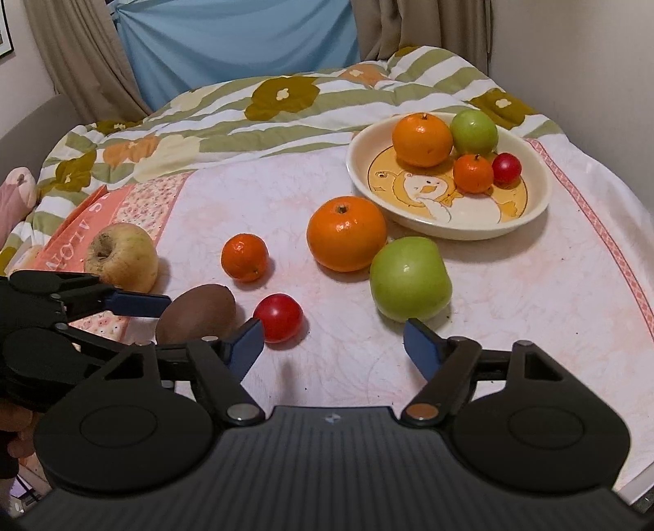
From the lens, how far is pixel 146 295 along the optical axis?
194mm

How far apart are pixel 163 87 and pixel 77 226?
1.37 metres

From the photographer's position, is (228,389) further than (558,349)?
No

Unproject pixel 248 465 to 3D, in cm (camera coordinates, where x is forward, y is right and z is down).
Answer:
(4.1, -1.4, 3.6)

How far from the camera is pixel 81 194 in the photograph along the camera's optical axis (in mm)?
748

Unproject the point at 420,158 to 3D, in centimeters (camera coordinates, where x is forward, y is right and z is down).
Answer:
(27.5, 8.6, -9.0)

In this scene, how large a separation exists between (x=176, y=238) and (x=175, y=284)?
62 mm

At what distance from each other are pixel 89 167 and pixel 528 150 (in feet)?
3.93

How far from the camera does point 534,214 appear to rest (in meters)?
0.20

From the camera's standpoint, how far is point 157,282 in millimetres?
250

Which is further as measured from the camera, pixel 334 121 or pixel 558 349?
pixel 334 121

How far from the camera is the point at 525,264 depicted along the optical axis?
0.686ft

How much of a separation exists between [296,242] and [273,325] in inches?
3.62

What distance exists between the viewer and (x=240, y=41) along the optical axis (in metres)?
1.16

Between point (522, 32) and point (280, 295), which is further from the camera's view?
point (522, 32)

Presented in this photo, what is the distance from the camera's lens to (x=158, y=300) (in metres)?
0.20

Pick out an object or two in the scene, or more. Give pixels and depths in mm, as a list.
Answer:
- green apple [410,279]: 168 mm

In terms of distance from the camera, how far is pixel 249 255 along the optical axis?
0.717 ft
